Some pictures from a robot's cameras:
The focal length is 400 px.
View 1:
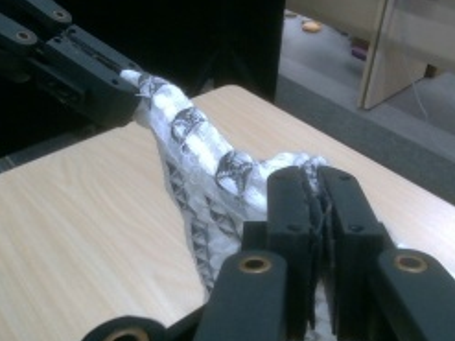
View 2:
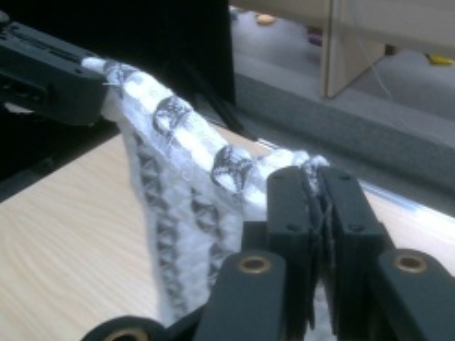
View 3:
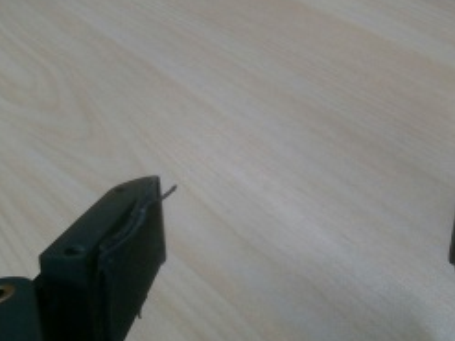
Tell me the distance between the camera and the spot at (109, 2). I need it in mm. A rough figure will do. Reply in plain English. That's 240 mm.
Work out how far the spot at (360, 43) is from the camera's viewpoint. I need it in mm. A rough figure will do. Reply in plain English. The depth is 186 mm.
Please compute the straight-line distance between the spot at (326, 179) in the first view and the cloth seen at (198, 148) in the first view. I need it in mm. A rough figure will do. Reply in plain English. Roughly 69 mm.
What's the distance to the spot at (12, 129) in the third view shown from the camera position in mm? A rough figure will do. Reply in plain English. 200 mm from the camera.
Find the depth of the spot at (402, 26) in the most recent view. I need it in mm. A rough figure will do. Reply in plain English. I'd estimate 187 mm.
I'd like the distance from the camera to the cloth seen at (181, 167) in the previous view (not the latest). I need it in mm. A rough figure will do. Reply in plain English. It's about 163 mm away.
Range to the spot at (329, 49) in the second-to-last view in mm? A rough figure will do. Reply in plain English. Looks like 1690 mm.
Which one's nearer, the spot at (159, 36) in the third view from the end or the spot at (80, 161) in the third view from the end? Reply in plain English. The spot at (80, 161) in the third view from the end is closer to the camera.
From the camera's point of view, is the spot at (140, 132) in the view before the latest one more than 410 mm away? no
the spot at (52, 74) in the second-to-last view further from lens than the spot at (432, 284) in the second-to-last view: yes
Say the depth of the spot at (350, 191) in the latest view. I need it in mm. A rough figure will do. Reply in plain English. Estimated at 147 mm.
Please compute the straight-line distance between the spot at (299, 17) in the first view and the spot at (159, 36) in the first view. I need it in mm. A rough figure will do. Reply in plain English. Straight line: 1579 mm.
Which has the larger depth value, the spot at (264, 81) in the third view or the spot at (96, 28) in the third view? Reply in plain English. My answer is the spot at (96, 28) in the third view.
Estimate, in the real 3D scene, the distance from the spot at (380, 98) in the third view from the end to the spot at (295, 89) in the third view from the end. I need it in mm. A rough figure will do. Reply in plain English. I get 421 mm.
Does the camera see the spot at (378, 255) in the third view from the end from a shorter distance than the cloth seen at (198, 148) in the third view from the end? yes
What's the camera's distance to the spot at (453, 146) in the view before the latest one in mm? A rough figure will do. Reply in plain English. Estimated at 1493 mm.
